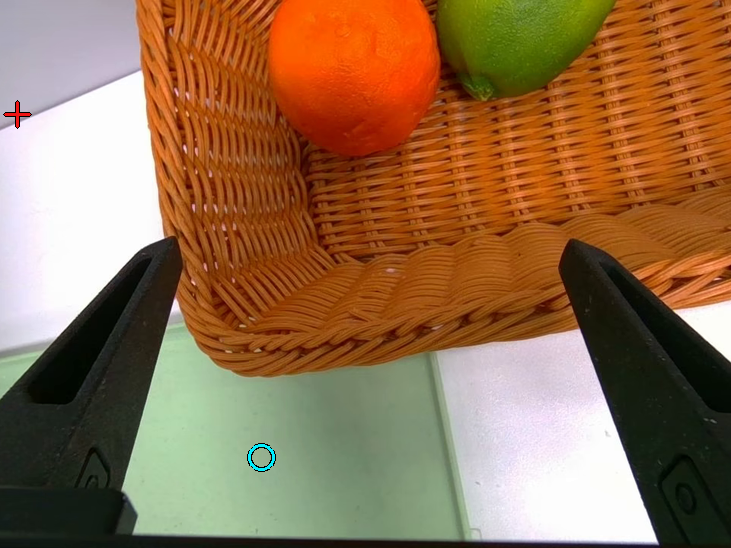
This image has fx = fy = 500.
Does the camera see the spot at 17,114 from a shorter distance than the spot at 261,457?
no
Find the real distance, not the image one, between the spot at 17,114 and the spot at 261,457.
286 mm
